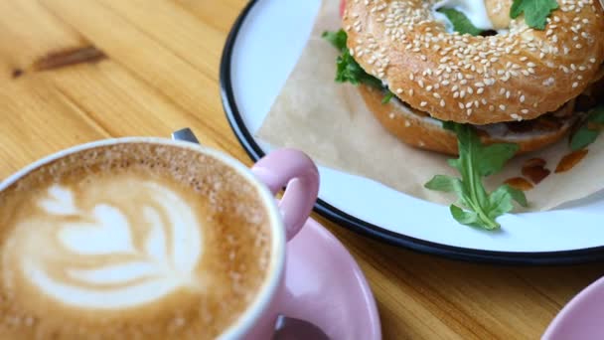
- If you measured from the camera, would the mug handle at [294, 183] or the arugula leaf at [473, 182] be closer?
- the mug handle
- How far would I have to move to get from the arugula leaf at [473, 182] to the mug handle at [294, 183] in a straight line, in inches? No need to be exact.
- approximately 4in
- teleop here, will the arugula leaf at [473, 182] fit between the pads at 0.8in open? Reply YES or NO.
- NO
